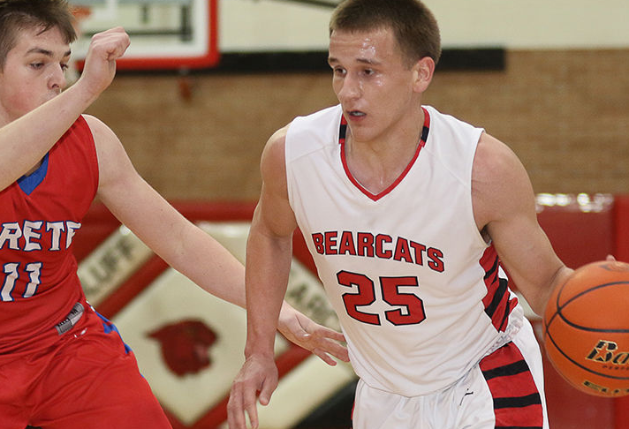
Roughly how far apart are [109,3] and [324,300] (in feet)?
7.97

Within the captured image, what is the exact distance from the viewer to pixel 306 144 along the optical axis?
20.5 ft

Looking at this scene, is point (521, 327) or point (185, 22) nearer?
point (521, 327)

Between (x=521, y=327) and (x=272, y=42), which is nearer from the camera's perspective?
(x=521, y=327)

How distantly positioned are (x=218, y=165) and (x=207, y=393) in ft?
7.12

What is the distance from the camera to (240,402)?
6219 mm

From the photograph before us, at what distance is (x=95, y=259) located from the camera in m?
14.0

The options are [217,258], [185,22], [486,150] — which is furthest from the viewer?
[185,22]

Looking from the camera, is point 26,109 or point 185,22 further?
point 185,22

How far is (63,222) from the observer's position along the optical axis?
20.8ft

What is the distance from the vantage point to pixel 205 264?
6926 mm

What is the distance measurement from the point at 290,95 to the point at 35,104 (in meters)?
8.93

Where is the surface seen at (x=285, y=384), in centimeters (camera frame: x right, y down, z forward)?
(-19, 112, 1361)

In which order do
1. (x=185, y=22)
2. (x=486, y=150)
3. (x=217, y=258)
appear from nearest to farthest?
(x=486, y=150) < (x=217, y=258) < (x=185, y=22)

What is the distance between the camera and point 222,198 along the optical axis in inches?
600

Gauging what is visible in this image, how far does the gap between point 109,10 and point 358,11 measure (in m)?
8.03

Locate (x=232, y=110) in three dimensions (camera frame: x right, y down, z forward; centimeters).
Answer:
(-60, -76, 1526)

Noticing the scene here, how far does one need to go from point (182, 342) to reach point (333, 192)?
7705mm

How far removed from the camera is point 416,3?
6.00 metres

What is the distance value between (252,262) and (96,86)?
3.86ft

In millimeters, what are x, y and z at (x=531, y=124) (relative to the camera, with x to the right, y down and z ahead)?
(1543, -638, 14837)

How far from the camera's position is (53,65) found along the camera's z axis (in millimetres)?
6316

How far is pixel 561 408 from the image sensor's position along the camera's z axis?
1350cm
